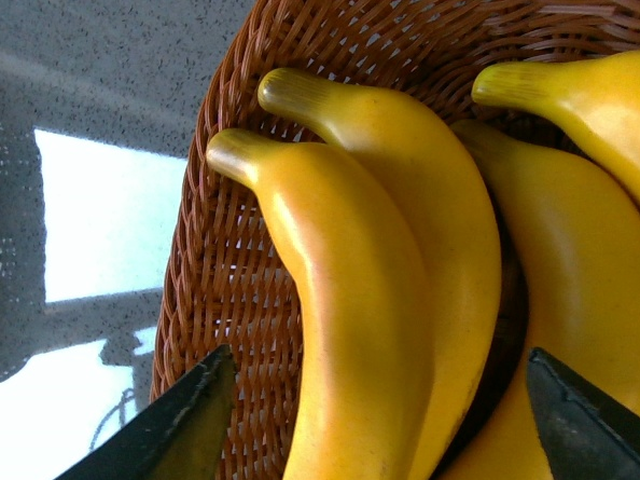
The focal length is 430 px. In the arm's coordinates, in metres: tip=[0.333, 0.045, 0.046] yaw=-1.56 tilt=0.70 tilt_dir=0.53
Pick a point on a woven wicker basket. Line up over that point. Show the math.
Woven wicker basket: at (228, 292)
Spot straight below the gripper: (384, 356)
Offset right in the picture ≈ -0.083 m
Offset up in the picture ≈ 0.014 m
Picture right, in the arm's axes = (cos(yaw), sin(yaw)) = (cos(-1.56), sin(-1.56)) = (0.011, -1.000)
Picture up, in the arm's axes = (-sin(yaw), cos(yaw)) = (1.000, 0.011)
Move = offset right × picture right + offset up × picture up = -0.083 × (0.011, -1.000) + 0.014 × (1.000, 0.011) = (0.013, 0.083) m
Goal = tip + move = (0.333, 0.045) + (0.013, 0.083) = (0.346, 0.128) m
Length of the move = √(0.013² + 0.083²) = 0.084 m
Lined up to begin with (within 0.02 m)? 0.084 ≥ 0.02, so no
